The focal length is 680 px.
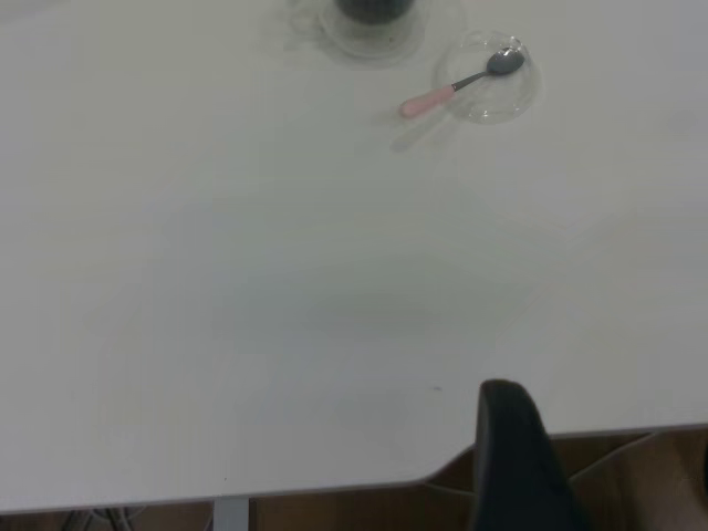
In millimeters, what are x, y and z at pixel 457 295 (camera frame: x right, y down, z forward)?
(71, 17, 502)

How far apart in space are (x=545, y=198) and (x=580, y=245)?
4.7 cm

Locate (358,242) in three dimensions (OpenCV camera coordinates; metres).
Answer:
(-0.002, -0.024, 0.523)

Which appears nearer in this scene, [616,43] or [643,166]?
[643,166]

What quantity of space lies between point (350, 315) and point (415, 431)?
9.6 centimetres

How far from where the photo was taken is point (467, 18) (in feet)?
2.031

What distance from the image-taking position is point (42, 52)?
0.610 meters

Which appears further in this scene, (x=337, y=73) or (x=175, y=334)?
(x=337, y=73)

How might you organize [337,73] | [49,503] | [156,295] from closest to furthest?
[49,503] → [156,295] → [337,73]

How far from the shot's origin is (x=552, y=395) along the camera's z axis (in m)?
0.470

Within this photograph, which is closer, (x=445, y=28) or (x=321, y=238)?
(x=321, y=238)

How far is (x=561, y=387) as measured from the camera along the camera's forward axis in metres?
0.472

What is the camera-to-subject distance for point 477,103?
0.577 m

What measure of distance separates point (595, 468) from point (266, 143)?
1.024m

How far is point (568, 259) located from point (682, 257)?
0.084 meters

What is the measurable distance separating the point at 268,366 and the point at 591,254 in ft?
0.836

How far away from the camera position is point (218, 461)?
17.95 inches

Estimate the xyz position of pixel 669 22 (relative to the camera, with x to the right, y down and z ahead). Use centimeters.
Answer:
(27.5, -22.4, 61.0)

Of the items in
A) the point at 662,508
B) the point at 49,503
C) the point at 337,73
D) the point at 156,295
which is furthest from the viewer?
the point at 662,508

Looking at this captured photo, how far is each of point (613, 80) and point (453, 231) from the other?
20.4 cm

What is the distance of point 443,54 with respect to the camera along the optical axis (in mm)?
601

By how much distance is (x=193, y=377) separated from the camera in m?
0.479

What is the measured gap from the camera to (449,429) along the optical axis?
1.514 feet
